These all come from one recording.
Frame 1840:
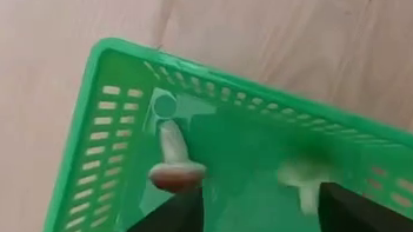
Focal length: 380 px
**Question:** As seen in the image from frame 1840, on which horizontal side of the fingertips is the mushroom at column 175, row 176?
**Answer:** left

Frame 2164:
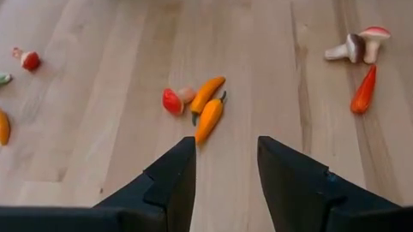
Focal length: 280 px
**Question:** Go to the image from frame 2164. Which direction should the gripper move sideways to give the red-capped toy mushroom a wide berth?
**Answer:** right

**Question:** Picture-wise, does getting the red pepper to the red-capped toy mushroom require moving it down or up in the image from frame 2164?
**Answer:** up

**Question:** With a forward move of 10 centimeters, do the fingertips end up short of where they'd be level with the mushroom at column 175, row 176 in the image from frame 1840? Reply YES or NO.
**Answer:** NO

